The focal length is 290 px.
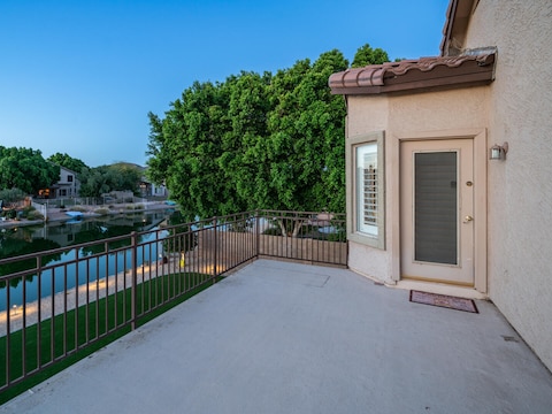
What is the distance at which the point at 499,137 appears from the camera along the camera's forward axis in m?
3.50

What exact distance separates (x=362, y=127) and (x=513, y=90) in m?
1.96

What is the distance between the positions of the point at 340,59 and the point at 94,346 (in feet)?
32.3

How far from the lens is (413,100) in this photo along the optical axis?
13.8ft

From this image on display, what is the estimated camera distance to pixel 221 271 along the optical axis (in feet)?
16.0

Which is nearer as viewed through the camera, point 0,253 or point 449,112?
point 449,112

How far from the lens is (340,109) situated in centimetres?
838

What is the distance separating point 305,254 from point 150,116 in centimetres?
854

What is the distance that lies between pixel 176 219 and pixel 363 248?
34.9 meters

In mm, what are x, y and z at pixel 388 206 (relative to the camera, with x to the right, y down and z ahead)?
(1645, -12, 4377)

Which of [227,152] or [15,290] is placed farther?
[15,290]

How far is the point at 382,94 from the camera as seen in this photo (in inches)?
175

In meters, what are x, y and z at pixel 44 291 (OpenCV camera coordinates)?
(-10.79, 3.92, 13.24)

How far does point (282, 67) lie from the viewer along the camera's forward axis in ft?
34.0

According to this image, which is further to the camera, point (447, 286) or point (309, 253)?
point (309, 253)

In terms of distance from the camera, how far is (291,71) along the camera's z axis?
999 cm

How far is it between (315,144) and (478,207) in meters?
5.18

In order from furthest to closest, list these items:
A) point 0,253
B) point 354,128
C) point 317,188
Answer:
1. point 0,253
2. point 317,188
3. point 354,128

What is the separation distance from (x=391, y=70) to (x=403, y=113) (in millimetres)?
610

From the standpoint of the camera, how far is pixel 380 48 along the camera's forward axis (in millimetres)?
9288

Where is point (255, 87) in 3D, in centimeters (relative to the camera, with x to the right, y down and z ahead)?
(-68, -404, 991)

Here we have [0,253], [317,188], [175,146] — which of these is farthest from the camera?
[0,253]

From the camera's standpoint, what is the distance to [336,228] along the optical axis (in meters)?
9.01
